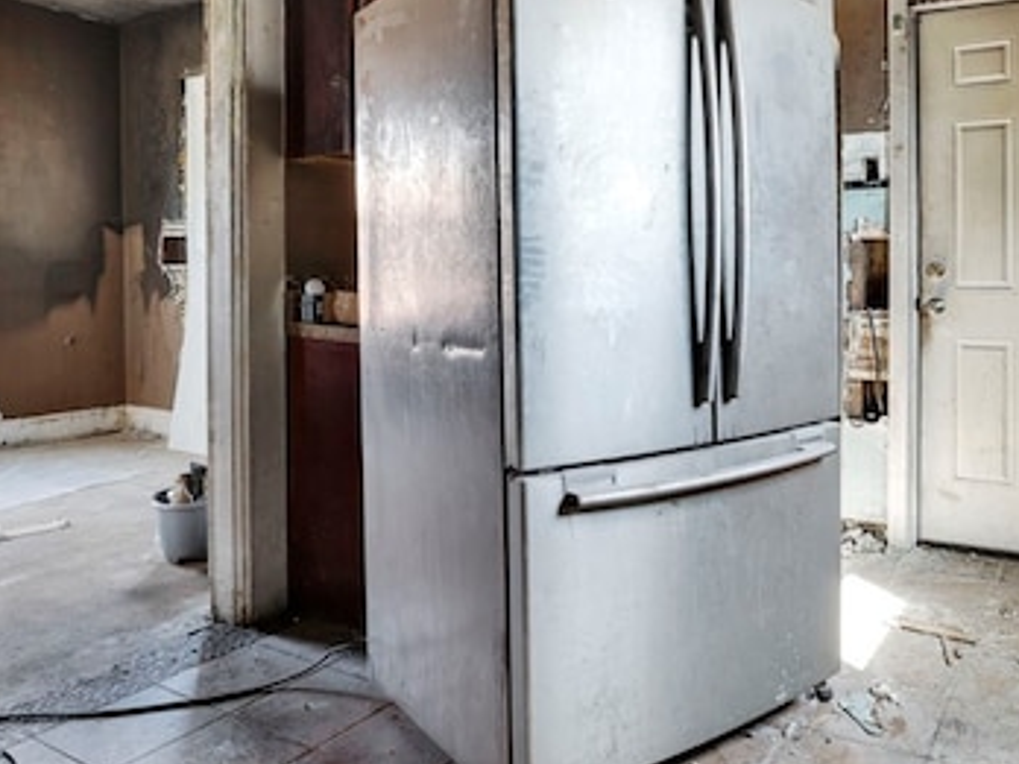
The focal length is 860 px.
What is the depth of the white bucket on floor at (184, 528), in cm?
338.1
